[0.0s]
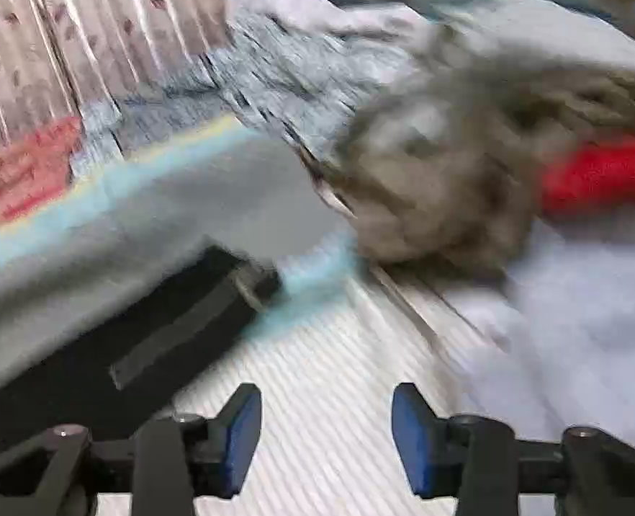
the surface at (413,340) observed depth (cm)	37.0
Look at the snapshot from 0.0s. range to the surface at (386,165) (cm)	39.4
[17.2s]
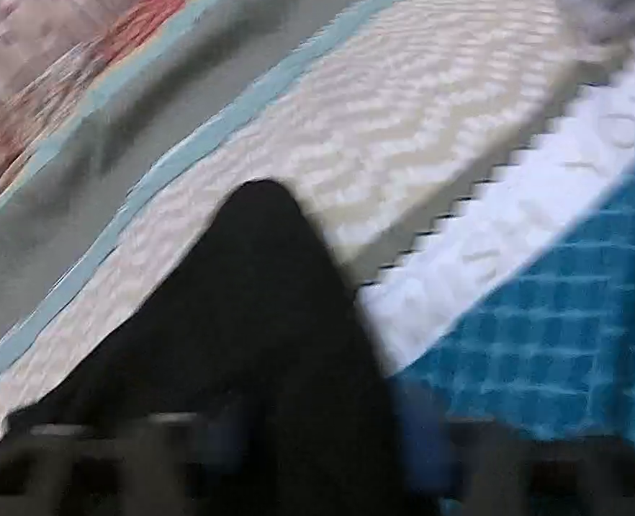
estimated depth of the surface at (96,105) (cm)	66.2
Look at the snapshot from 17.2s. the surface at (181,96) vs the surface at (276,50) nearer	surface at (276,50)
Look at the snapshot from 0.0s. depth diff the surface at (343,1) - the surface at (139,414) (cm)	43.5
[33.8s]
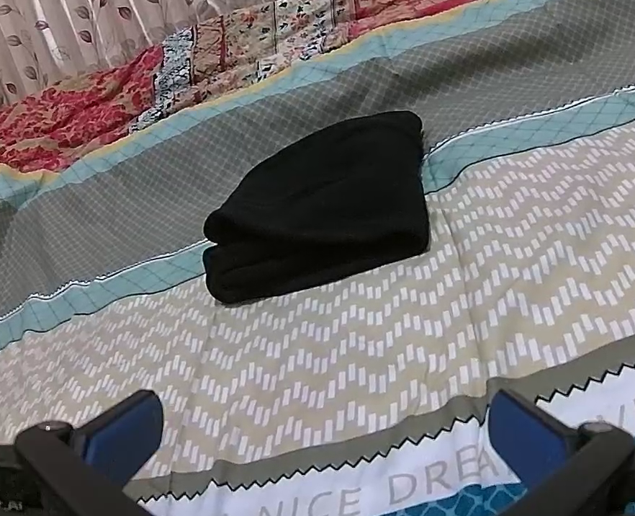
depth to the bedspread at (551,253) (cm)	33.1
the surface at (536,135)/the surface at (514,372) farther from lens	surface at (536,135)
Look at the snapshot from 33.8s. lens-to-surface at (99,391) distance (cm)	44.7
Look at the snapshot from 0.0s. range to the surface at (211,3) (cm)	120.5
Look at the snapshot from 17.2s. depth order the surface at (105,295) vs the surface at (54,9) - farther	surface at (54,9)
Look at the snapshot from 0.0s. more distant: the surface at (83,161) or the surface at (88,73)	surface at (88,73)
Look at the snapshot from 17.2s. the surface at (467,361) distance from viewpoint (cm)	17.5
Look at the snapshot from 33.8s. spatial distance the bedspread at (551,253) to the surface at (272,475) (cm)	22.3
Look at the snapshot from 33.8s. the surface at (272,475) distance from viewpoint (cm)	29.6
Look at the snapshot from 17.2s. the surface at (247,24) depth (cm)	61.3
